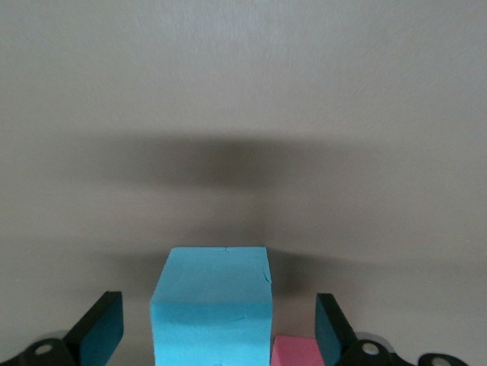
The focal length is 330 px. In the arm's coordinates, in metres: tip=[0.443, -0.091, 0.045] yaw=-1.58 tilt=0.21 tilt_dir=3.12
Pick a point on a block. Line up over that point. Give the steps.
Block: pixel (210, 306)
Spot straight below the gripper: (220, 300)
Gap right in the picture ≈ -0.004 m
Gap up in the picture ≈ 0.001 m
Picture right, in the arm's axes = (cos(yaw), sin(yaw)) = (cos(-1.58), sin(-1.58)) = (-0.009, -1.000)
Picture up, in the arm's axes = (-sin(yaw), cos(yaw)) = (1.000, -0.009)
Move = gap right × picture right + gap up × picture up = -0.004 × (-0.009, -1.000) + 0.001 × (1.000, -0.009) = (0.001, 0.004) m
New position = tip + move = (0.443, -0.091) + (0.001, 0.004) = (0.444, -0.087) m
Distance to move = √(0.001² + 0.004²) = 0.004 m
Lined up to begin with (within 0.02 m)? 0.004 < 0.02, so yes
